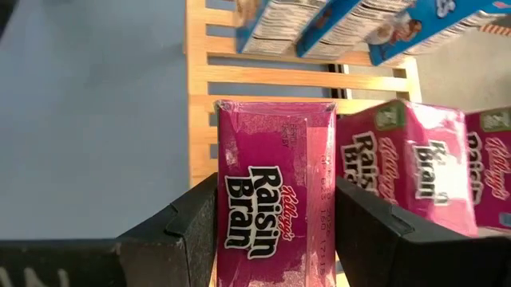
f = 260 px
Aligning the TCP with the pink cereal box @ column 489, row 123 requires a shift to the right.
Before approaching the pink Raisin Bran box @ column 275, row 135, the arm must first move 0.003 m to the left and 0.028 m up.
From the fingertips, the distance to the blue cereal box @ column 272, row 20 comes to 0.124 m.
The depth of the pink Raisin Bran box @ column 275, row 135 is 0.084 m.
Measured along the approach axis, the fingertips are short of the pink cereal box @ column 489, row 123 by 0.055 m.
